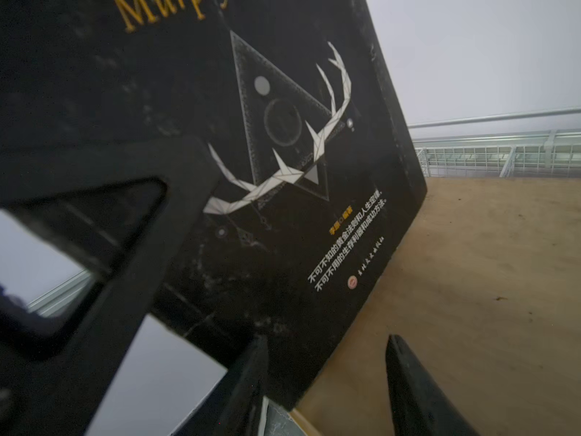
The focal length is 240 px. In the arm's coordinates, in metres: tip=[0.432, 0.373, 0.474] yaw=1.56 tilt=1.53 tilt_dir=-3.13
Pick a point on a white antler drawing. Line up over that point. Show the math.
White antler drawing: pixel (287, 174)
Spot straight below the gripper: (345, 392)
Offset right in the picture ≈ 0.005 m, after correcting for the viewing angle (in raw pixels, the point is left of the landing spot)
Offset up in the picture ≈ 0.033 m
Picture right, in the arm's axes = (cos(yaw), sin(yaw)) = (cos(1.56), sin(1.56)) = (0.011, 1.000)
Picture up, in the arm's axes = (-sin(yaw), cos(yaw)) = (-1.000, 0.011)
Move = offset right · picture right + offset up · picture up = 0.005 · (0.011, 1.000) + 0.033 · (-1.000, 0.011) = (-0.033, 0.005) m
Target = tip + move = (0.432, 0.373) + (-0.033, 0.005) = (0.399, 0.378) m
Length of the move = √((-0.033)² + 0.005²) = 0.033 m
Lined up already (within 0.02 m)? 0.033 ≥ 0.02, so no
